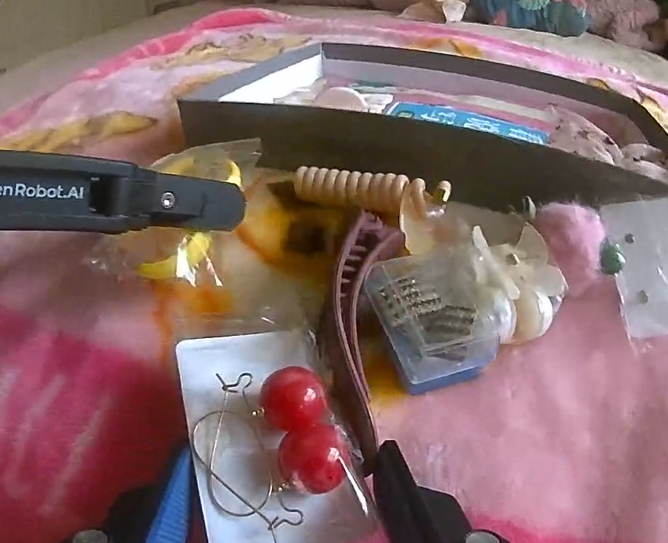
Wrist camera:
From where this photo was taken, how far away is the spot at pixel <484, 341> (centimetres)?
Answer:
Close to 14.9 cm.
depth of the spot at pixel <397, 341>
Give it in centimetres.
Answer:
Roughly 14.9 cm.
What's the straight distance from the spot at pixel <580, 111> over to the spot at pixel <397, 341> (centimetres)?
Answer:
My estimate is 34.2 cm.
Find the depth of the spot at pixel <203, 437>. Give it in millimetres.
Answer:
It's about 113 mm away.
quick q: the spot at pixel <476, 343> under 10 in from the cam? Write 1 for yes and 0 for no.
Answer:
1
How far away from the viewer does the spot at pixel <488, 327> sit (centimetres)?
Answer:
Depth: 15.0 cm.
